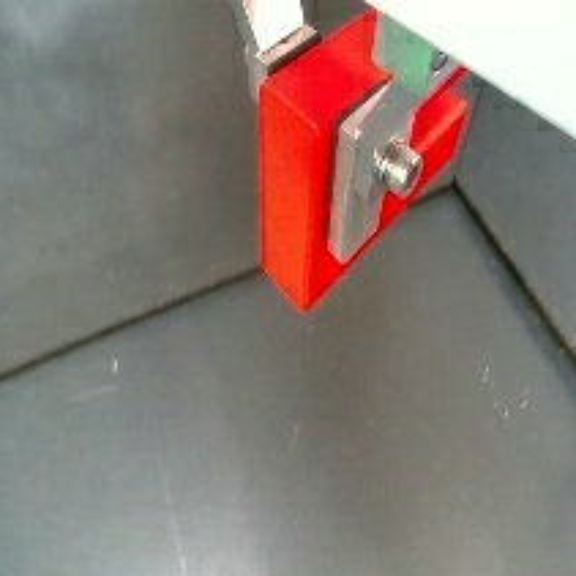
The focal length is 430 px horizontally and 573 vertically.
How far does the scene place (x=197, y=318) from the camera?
0.929ft

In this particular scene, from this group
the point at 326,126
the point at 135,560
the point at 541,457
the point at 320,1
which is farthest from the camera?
the point at 320,1

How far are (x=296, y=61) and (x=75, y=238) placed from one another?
186 millimetres

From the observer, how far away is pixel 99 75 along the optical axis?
24.9cm

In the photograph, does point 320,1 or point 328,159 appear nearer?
point 328,159

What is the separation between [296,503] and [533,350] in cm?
17.1

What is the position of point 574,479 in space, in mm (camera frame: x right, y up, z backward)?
(162, -81, -238)

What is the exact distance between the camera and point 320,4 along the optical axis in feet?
0.908

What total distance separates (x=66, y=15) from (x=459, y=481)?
29.6cm

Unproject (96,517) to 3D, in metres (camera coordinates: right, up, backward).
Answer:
(-0.102, -0.092, -0.227)

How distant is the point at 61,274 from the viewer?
258 millimetres

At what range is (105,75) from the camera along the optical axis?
249mm

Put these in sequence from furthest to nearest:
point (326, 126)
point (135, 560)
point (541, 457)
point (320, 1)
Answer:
point (320, 1), point (541, 457), point (135, 560), point (326, 126)

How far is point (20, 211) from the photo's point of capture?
0.810ft

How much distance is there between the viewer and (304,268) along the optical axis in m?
0.145

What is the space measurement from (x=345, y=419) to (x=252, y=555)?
0.077 m

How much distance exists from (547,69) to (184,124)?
0.231 m

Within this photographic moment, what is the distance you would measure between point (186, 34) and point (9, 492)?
22.1 centimetres

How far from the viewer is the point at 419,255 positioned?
309mm

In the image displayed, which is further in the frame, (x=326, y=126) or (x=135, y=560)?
(x=135, y=560)

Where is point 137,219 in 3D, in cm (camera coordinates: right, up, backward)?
(-9.3, 3.2, -26.6)

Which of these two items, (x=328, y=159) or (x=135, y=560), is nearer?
(x=328, y=159)

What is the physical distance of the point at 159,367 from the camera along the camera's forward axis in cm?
26.8
